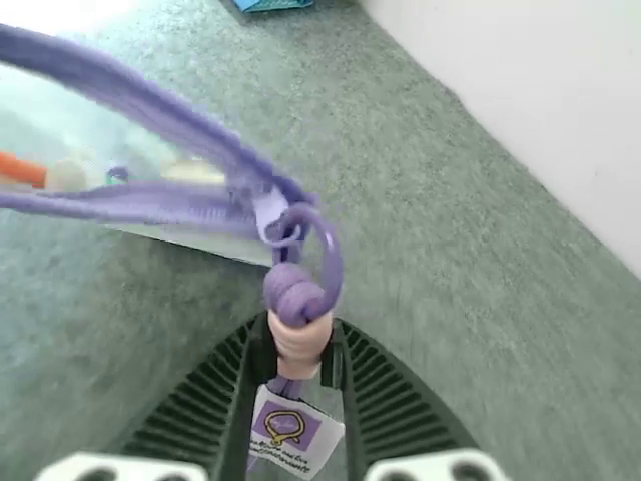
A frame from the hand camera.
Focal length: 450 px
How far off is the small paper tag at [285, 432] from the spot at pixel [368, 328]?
15.7 centimeters
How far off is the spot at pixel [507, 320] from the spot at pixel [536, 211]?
12.0 centimeters
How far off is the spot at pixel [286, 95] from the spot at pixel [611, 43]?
25.9 centimeters
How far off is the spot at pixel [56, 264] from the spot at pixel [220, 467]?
24.7 centimeters
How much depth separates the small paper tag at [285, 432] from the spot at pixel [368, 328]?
15.1 centimeters
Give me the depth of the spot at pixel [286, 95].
39.9 centimeters
